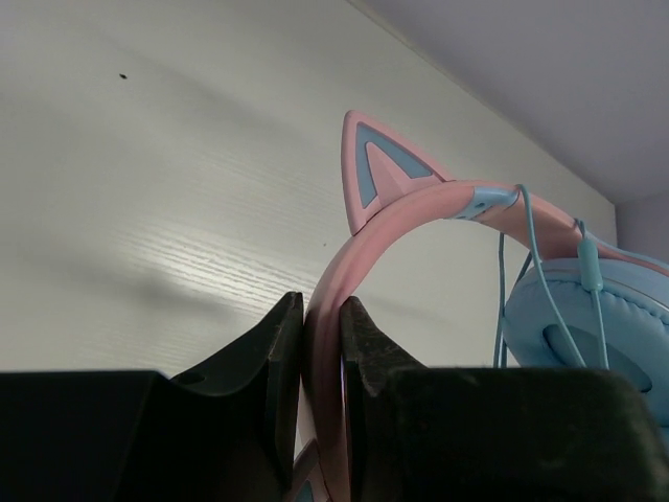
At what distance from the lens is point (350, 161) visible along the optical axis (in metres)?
0.149

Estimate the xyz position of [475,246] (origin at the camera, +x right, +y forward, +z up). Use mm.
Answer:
(170, 506, 13)

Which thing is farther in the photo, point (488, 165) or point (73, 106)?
point (488, 165)

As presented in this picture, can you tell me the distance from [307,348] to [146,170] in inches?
9.09

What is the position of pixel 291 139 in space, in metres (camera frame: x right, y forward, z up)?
(-0.042, 0.374, 0.107)

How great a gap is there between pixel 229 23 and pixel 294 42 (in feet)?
0.216

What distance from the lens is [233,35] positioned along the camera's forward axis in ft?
1.173

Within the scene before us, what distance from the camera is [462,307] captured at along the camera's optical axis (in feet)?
1.547

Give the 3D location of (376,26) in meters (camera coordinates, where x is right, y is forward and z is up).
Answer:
(0.046, 0.470, 0.266)

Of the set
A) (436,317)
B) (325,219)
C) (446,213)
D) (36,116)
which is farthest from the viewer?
(436,317)

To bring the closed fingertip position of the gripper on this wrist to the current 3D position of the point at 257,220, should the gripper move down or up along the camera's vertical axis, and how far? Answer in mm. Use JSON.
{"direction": "up", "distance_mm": 47}

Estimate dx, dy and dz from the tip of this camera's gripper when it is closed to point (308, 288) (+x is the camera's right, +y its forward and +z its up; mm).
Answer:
(-19, 209, -11)

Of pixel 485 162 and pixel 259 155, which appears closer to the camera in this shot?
pixel 259 155

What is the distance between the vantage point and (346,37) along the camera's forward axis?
0.439 metres

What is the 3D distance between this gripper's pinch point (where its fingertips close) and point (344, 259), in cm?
2.3

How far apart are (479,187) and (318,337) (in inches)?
3.21

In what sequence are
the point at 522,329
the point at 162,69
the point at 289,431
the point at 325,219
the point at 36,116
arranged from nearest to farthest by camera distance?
the point at 289,431 < the point at 522,329 < the point at 36,116 < the point at 162,69 < the point at 325,219

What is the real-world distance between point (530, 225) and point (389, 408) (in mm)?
149

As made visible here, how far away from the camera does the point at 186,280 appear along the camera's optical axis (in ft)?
0.981

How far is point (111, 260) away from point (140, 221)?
0.034 meters

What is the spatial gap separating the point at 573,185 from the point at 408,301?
0.459 meters

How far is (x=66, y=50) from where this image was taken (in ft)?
0.913

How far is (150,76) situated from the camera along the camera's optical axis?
0.309 metres

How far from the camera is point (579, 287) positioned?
0.173 metres

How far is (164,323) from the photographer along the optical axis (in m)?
0.285

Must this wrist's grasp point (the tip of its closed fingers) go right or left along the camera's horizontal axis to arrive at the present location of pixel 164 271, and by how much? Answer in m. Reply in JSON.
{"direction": "left", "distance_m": 0.118}

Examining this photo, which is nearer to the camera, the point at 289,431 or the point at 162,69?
the point at 289,431
